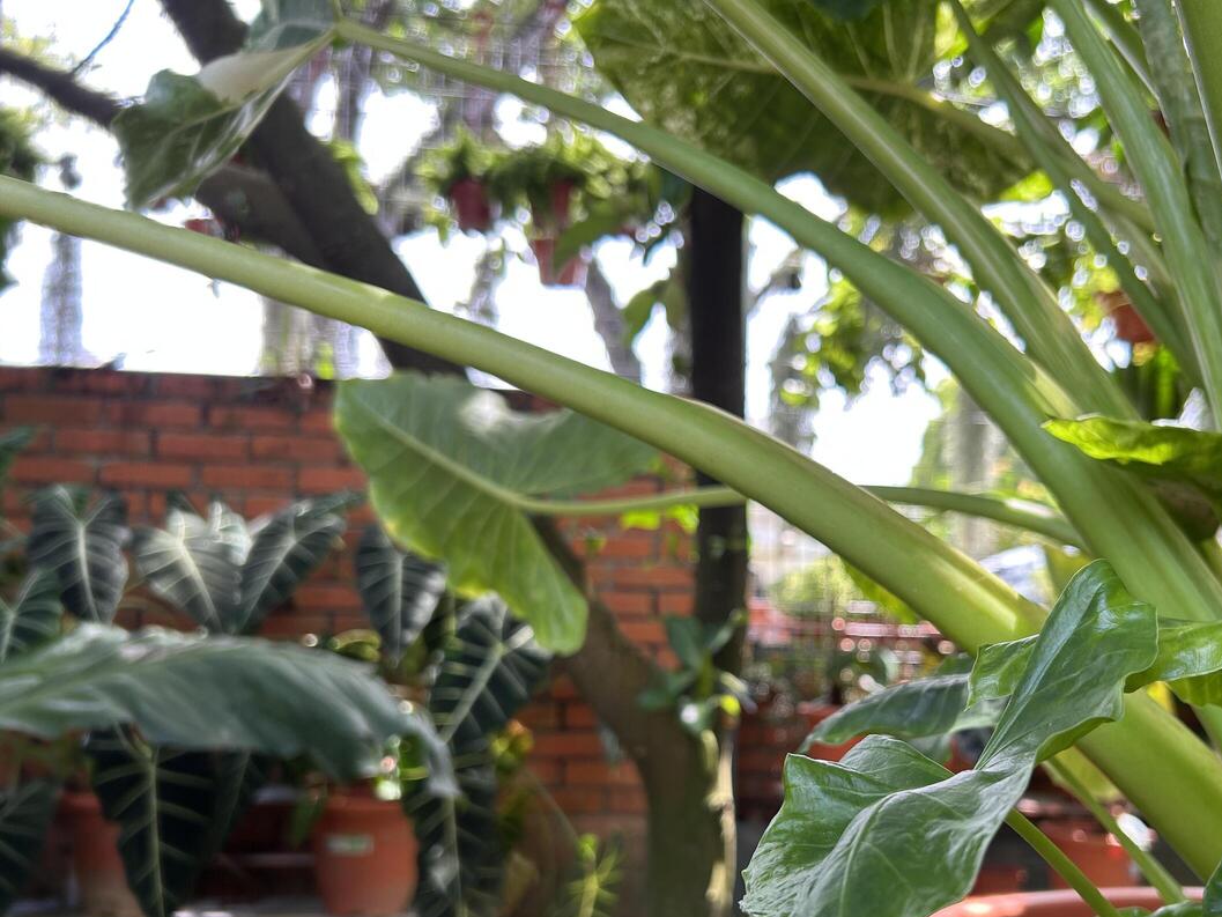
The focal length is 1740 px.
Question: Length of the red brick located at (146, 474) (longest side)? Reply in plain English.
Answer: Approximately 0.2 metres.

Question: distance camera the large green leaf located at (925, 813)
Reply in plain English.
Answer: That's 0.9 metres.

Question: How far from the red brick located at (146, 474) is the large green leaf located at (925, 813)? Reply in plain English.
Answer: Roughly 3.1 metres in a straight line.

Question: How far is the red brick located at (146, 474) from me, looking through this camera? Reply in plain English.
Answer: Estimated at 3.7 metres.

